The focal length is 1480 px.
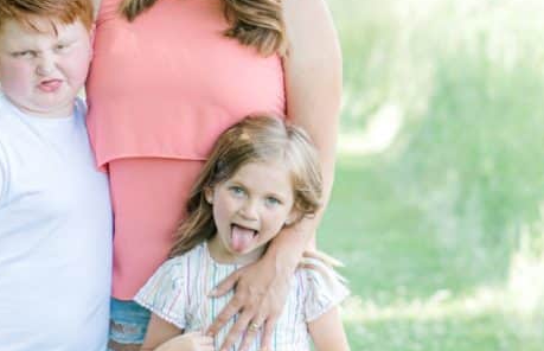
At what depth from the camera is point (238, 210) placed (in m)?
3.01

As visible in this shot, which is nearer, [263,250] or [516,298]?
[263,250]

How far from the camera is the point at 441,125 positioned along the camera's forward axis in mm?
9972

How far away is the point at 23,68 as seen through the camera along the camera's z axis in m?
3.00

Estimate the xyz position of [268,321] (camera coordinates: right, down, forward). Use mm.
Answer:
(-7, 305, 3106)

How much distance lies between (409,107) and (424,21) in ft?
3.33

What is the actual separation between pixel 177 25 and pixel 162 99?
0.16 meters

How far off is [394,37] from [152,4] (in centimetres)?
974

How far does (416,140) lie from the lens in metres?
10.5

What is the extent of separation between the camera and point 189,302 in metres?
3.10

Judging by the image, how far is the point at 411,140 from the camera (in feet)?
34.8

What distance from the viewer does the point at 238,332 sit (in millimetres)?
3089

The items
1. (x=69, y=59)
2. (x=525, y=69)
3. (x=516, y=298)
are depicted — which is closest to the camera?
(x=69, y=59)

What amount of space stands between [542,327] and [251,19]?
12.4 ft

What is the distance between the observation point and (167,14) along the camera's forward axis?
312 centimetres

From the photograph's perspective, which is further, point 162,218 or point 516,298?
point 516,298

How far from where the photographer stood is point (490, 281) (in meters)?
7.52

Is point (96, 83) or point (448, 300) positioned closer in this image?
point (96, 83)

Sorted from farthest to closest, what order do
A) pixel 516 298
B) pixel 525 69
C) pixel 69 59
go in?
pixel 525 69 > pixel 516 298 > pixel 69 59

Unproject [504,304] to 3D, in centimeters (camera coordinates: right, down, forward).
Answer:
(111, 62, 708)

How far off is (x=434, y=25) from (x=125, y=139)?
8.68m

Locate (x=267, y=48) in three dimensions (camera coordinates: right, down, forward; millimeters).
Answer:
(-10, -264, 3067)

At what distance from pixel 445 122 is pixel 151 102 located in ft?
22.8
